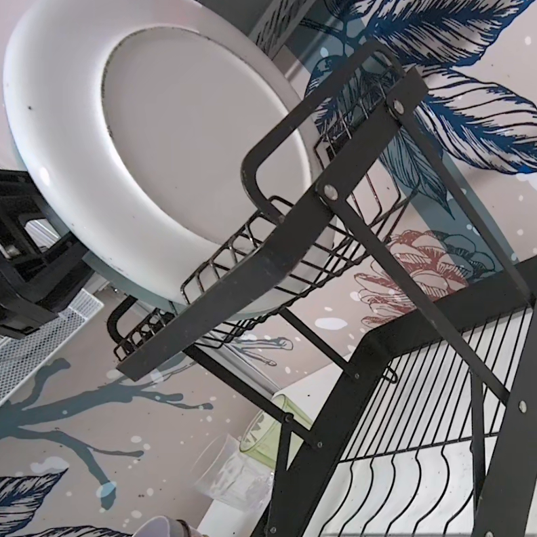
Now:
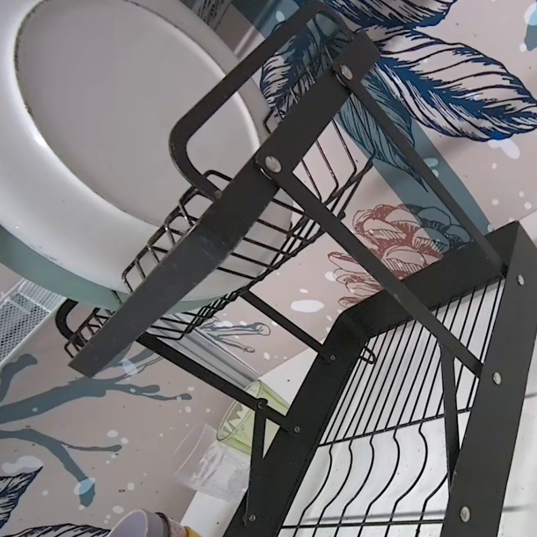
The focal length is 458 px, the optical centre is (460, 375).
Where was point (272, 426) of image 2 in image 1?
[296, 439]
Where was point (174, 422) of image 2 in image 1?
[195, 430]
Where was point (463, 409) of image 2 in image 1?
[488, 434]
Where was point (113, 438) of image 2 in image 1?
[136, 443]
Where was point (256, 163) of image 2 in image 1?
[315, 190]
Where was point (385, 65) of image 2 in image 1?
[422, 100]
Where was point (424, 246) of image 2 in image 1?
[448, 271]
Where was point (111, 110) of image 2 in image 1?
[175, 141]
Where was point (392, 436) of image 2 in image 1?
[413, 456]
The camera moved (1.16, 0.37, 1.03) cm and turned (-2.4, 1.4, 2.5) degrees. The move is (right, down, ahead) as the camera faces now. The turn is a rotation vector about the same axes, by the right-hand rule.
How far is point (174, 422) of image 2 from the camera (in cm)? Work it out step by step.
Match in image 1: (195, 430)
Lens distortion: small
With the camera's turn undone = (195, 430) rotated by (2.4, -1.4, -2.5) degrees = (183, 423)
Parallax in x = 183 - 174 = 9 px, too small to triangulate
Depth by eye ≈ 85.4 cm
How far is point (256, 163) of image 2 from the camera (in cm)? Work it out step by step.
Match in image 1: (315, 190)
Lens distortion: small, but non-square pixels can throw off triangulation
Depth by eye ≈ 22.1 cm
